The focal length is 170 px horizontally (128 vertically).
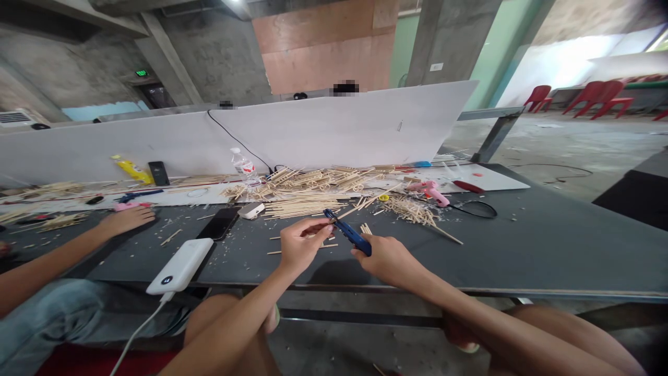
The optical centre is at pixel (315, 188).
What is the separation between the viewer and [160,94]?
20.869ft

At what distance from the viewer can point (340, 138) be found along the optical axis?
2.337 feet

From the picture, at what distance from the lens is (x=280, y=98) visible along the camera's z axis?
11.746ft

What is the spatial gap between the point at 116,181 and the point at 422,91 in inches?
71.39

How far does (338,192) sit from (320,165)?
0.926 feet

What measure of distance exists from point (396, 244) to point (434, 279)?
0.225ft

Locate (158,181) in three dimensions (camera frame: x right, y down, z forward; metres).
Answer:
(-0.904, -0.054, 0.957)

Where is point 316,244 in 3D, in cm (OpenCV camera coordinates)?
(0.2, 12.4, 27.6)

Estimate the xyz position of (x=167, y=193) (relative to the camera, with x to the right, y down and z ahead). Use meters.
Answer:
(-0.726, 0.035, 0.815)

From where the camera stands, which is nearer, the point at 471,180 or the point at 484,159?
the point at 471,180

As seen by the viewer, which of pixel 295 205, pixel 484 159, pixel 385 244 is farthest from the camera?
pixel 484 159

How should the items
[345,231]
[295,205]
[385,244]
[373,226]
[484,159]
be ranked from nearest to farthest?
1. [385,244]
2. [345,231]
3. [373,226]
4. [295,205]
5. [484,159]

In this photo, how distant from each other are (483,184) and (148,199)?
1395 mm

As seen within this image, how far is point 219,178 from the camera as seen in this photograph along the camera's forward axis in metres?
0.918

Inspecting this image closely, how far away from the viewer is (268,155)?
0.775 m

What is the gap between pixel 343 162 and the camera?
2.674ft

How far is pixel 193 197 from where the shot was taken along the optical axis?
735mm

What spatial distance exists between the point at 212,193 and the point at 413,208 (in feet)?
2.581

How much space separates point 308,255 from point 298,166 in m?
0.634

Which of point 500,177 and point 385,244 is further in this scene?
point 500,177

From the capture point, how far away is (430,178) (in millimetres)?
671

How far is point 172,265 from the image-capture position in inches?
14.91
